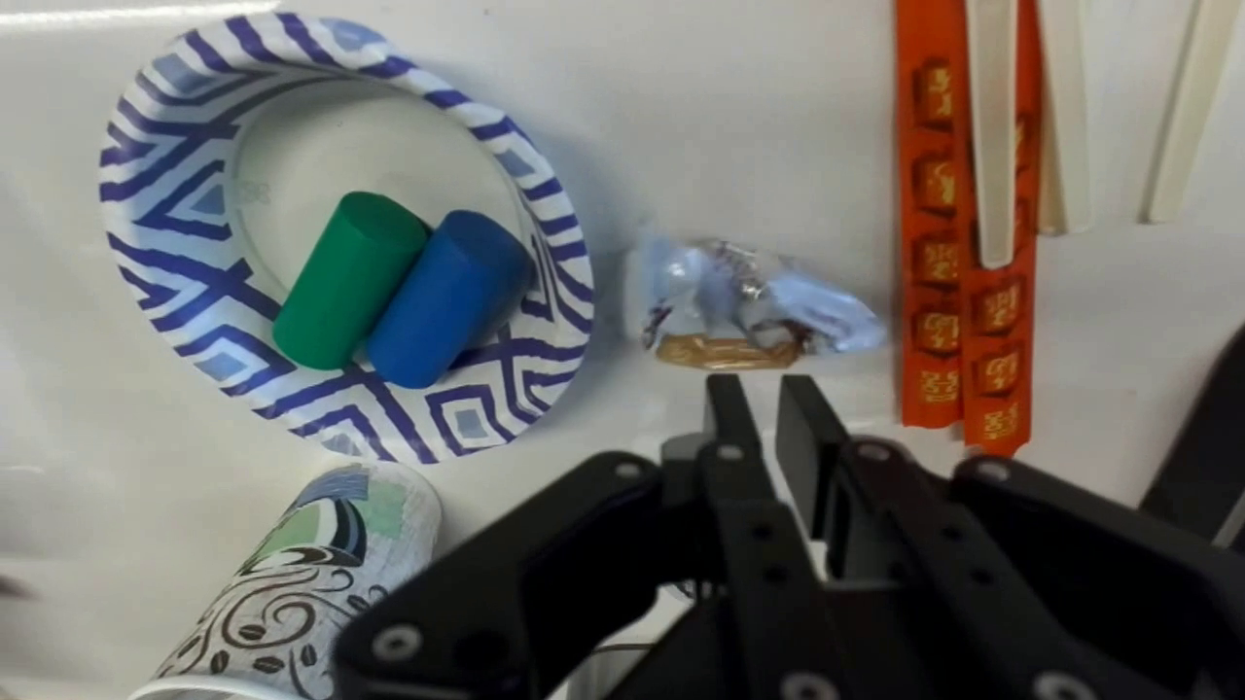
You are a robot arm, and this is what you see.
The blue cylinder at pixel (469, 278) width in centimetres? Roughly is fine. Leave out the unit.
3
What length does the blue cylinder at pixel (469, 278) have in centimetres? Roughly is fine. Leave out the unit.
7
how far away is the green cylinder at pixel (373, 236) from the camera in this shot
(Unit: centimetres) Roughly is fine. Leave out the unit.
22
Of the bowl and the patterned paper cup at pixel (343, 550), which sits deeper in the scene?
patterned paper cup
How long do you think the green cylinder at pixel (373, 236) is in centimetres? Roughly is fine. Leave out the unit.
7
